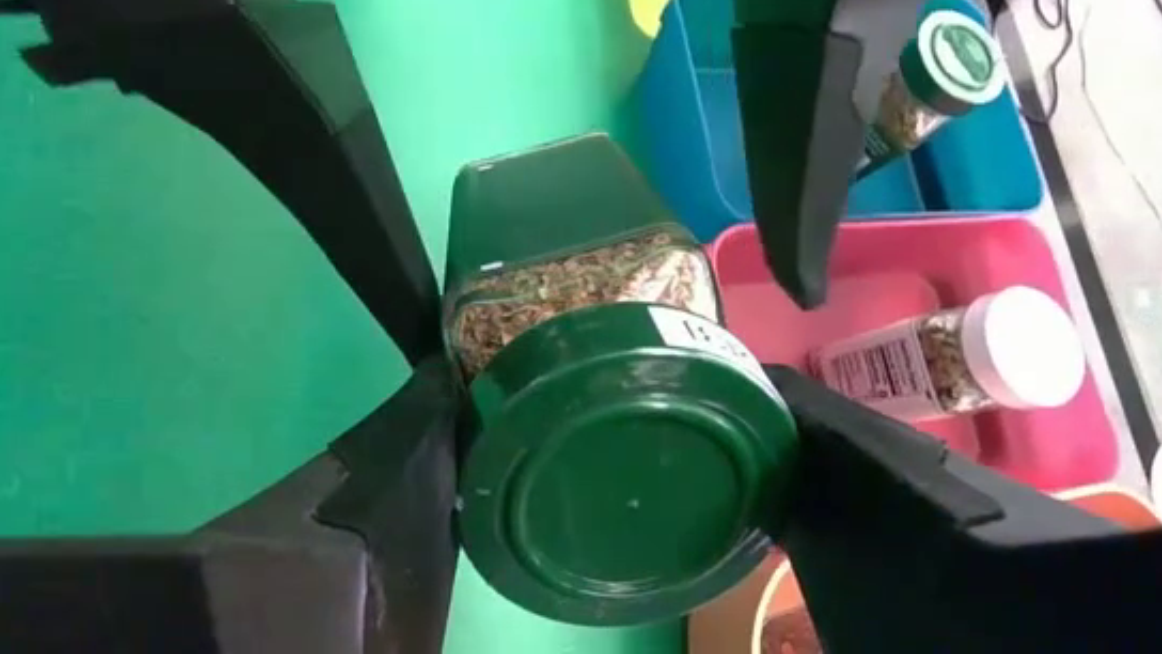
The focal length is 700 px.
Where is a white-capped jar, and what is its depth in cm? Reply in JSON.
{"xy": [983, 355], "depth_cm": 25.9}
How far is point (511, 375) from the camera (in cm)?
8.8
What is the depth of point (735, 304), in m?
0.351
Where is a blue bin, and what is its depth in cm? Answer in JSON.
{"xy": [970, 174], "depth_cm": 37.5}
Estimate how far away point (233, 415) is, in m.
0.278
